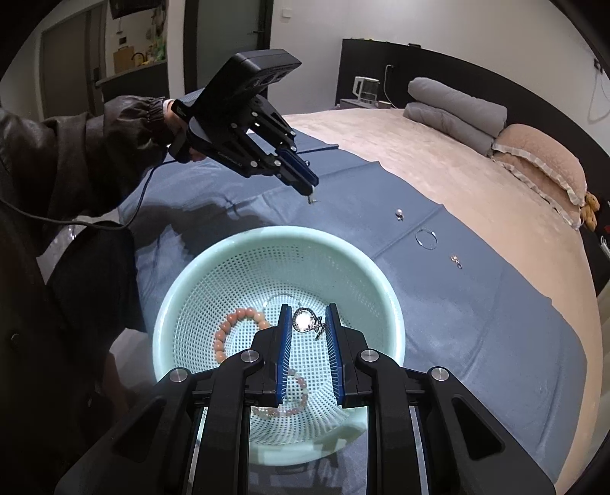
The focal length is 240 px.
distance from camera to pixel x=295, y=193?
Roughly 41.4 cm.
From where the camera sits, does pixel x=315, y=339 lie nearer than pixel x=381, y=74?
Yes.
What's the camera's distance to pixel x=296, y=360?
Roughly 21.6 cm.
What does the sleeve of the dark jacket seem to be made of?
Leather or imitation leather
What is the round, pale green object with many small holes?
A plastic basket
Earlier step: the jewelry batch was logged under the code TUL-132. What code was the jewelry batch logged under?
TUL-132
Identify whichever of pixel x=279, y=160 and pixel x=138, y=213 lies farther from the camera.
Pixel x=138, y=213.
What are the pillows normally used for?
Resting the head on in bed
